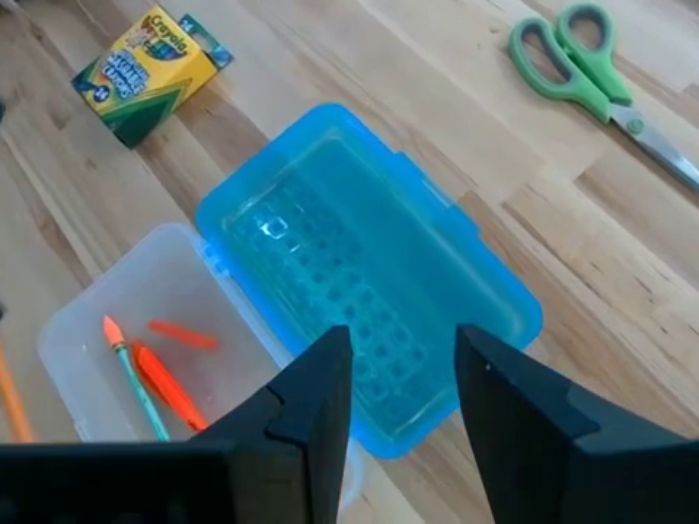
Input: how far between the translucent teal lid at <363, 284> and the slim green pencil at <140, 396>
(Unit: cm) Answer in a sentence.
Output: The distance separating the translucent teal lid at <363, 284> and the slim green pencil at <140, 396> is roughly 17.7 cm.
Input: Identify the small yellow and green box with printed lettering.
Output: A box of Crayola crayons.
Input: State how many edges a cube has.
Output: A cube has 12 edges.
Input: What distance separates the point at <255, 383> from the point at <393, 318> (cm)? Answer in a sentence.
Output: The Euclidean distance from the point at <255, 383> to the point at <393, 318> measures 10.5 cm.
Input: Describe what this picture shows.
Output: A gripper is above a wooden surface holding an open plastic pencil box with a blue lid and a few writing or drawing items inside, along with a crayon box and a pair of scissors.
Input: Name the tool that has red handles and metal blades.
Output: Scissors, but their handles are green.
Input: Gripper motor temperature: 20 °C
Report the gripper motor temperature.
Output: The gripper motor temperature is 20 °C.
